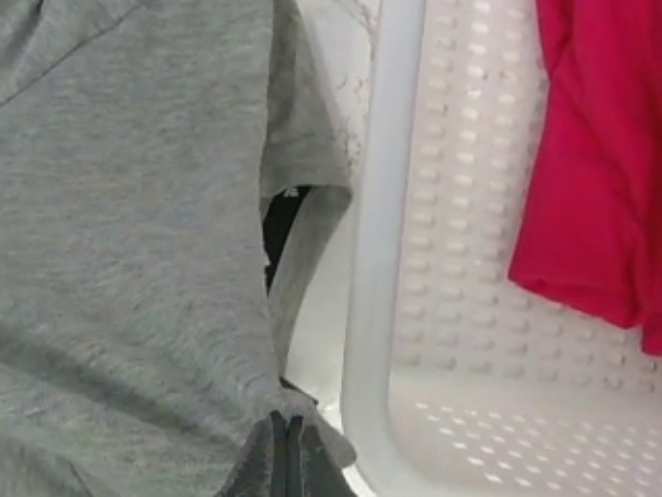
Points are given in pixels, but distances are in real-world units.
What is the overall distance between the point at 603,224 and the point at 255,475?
0.26 meters

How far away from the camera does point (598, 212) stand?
33.7 cm

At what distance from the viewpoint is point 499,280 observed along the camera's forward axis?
347 millimetres

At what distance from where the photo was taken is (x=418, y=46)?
0.789 ft

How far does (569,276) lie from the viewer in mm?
338

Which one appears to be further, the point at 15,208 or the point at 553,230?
the point at 553,230

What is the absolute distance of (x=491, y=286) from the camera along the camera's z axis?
0.35 m

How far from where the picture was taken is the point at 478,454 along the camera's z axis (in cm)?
26.5

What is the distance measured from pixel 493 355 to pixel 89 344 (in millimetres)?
168

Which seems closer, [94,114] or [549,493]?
[549,493]

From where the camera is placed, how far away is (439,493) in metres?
0.22

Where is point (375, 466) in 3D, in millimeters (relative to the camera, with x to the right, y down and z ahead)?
(12, 61, 223)

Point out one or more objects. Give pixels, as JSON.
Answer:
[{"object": "sleeve", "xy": [263, 392]}]

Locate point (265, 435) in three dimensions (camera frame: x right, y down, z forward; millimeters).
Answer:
(-11, 32, 134)

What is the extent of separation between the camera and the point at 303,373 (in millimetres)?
326

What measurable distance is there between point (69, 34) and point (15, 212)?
0.07m

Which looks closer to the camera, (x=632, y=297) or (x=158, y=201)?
(x=158, y=201)

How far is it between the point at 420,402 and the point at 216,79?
0.484ft
